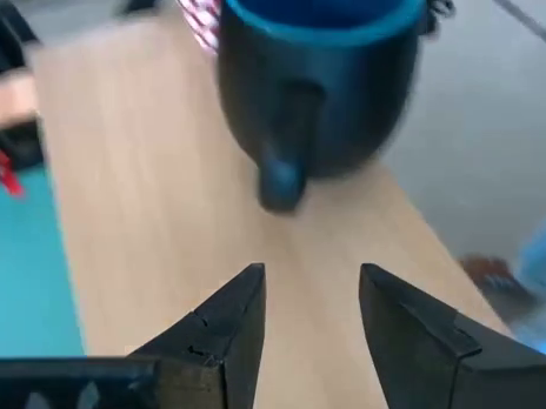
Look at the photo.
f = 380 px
distance, fingertips to the mug located at x=318, y=93 (centimeters) ... 8.5
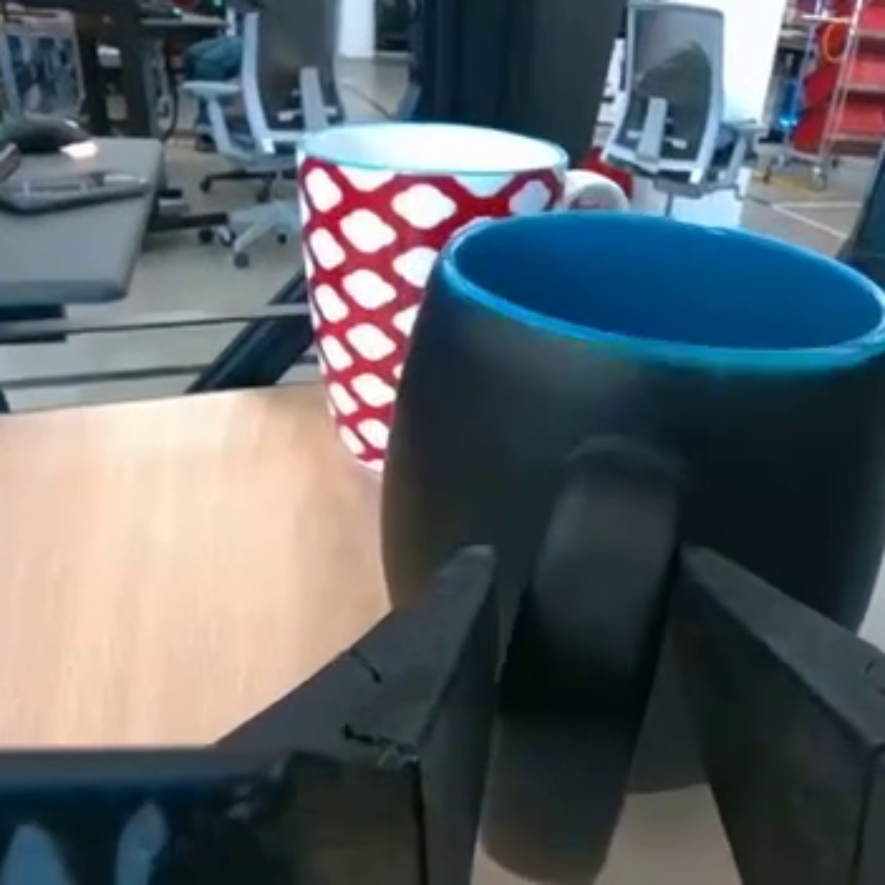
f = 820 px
distance, fingertips to the dark blue mug located at x=646, y=470 (centimeters) ... 1.7
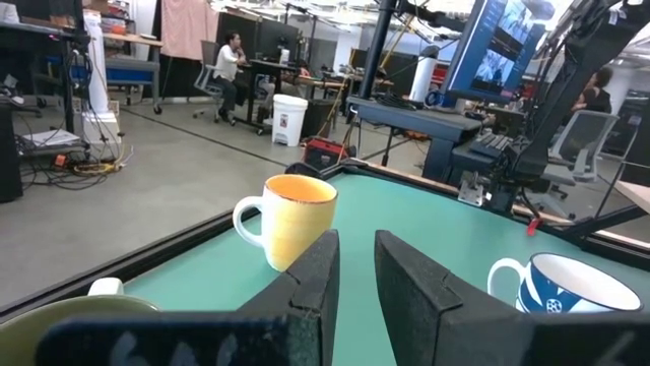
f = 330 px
distance, fingertips to the orange mug (centimeters) ... 26.4
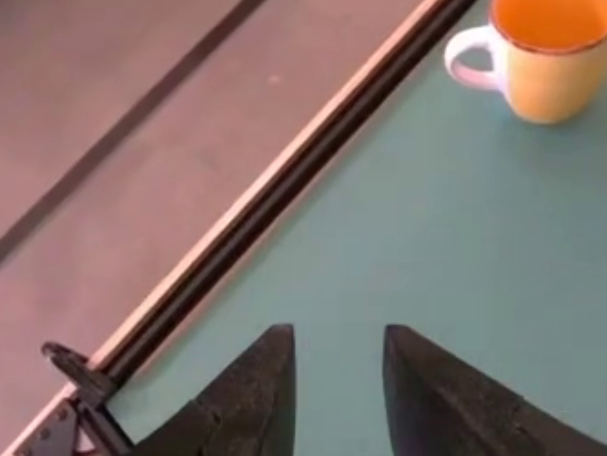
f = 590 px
distance, fingertips to the black rail located at x=299, y=168 (centimeters) ... 40.4
